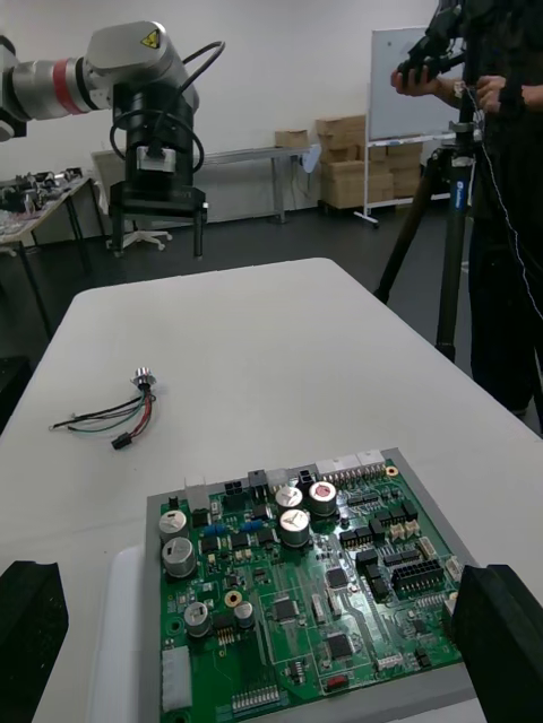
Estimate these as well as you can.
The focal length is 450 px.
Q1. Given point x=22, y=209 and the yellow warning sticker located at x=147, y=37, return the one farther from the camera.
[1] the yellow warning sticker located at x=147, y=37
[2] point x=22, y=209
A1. [2] point x=22, y=209

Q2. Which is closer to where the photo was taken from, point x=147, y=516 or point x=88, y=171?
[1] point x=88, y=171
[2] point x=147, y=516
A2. [2] point x=147, y=516

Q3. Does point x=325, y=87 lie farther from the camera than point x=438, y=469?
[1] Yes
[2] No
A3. [1] Yes

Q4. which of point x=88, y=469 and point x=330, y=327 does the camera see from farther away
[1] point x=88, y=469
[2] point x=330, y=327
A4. [2] point x=330, y=327

